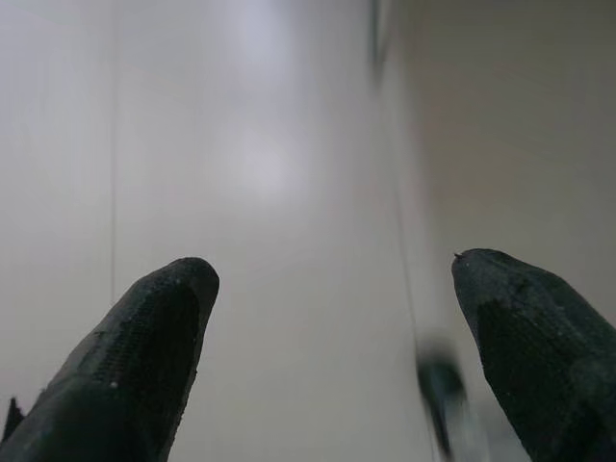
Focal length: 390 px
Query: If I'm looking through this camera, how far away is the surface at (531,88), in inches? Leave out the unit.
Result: 36.4
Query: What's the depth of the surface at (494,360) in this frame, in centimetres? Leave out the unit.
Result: 8.1
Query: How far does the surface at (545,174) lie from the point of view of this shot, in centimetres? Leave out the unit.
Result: 89.3
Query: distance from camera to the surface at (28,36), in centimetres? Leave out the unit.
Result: 84.4
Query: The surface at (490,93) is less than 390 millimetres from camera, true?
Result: No.
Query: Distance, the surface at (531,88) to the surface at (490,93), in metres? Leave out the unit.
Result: 0.094
